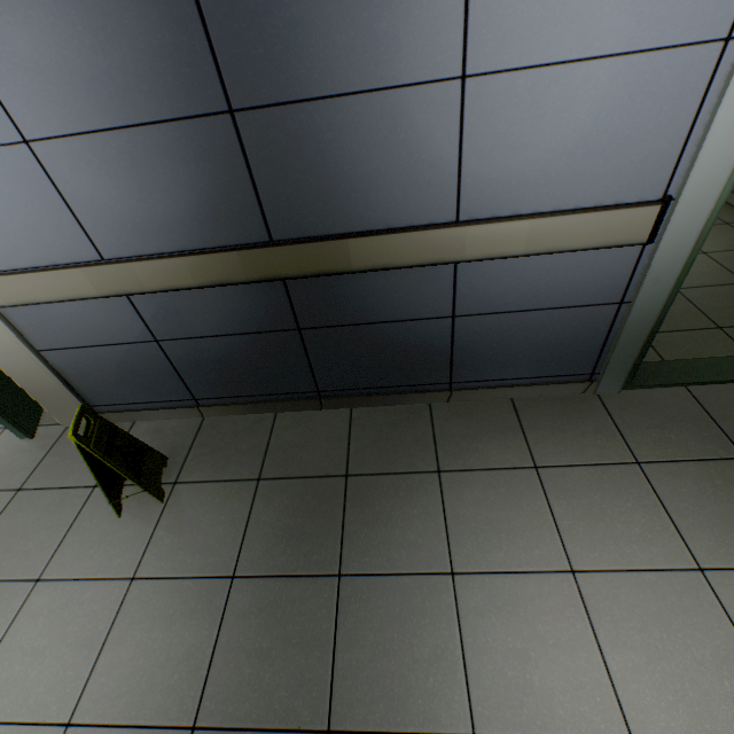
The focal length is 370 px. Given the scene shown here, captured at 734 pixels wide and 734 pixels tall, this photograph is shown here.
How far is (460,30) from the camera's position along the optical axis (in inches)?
45.4

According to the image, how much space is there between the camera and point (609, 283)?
174cm

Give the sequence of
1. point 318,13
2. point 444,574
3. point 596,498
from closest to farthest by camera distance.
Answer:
point 318,13 → point 444,574 → point 596,498

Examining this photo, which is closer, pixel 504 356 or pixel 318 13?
pixel 318 13

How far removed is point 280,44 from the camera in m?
1.19

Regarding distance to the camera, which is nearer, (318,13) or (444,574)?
(318,13)

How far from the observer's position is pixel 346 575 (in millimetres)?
1650

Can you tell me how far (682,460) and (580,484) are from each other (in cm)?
54

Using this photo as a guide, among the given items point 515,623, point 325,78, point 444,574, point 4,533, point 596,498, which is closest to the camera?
point 325,78

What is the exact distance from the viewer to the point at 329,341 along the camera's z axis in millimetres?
2021

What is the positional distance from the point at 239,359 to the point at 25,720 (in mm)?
1678

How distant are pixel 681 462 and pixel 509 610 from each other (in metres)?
1.18

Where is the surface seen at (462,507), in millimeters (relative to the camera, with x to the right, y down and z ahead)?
(473, 693, 1812)

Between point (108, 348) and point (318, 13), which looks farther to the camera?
point (108, 348)

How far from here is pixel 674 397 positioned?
6.99 feet

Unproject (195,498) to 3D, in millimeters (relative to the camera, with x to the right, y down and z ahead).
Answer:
(-948, 726, 2029)

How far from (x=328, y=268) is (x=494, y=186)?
2.51 feet

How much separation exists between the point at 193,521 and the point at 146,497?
0.37m

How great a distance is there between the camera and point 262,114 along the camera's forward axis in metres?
1.32

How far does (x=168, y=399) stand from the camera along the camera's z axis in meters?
2.39

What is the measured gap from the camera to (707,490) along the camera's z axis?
1.73 metres

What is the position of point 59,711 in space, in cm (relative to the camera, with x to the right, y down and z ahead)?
(-119, 133, 142)

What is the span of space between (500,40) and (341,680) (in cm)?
229
